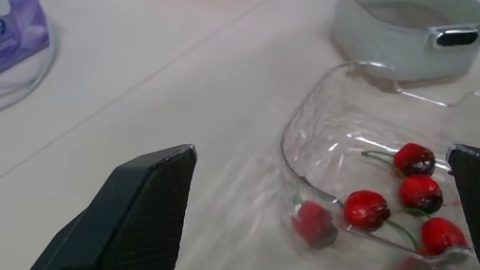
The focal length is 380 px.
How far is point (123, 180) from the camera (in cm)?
7.2
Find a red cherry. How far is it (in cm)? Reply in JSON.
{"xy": [367, 211], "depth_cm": 26.0}
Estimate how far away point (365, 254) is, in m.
0.240
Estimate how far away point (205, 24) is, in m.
0.490
